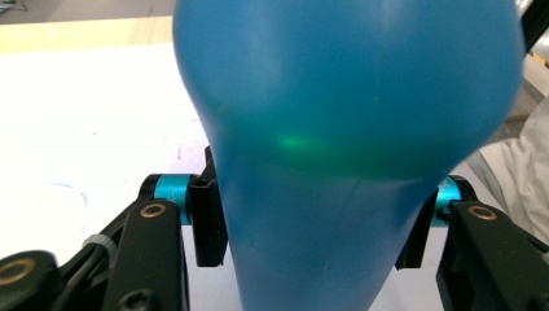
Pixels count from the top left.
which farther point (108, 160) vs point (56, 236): point (108, 160)
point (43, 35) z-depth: 356 millimeters
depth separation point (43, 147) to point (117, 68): 74 millimeters
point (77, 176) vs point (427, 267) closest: point (427, 267)
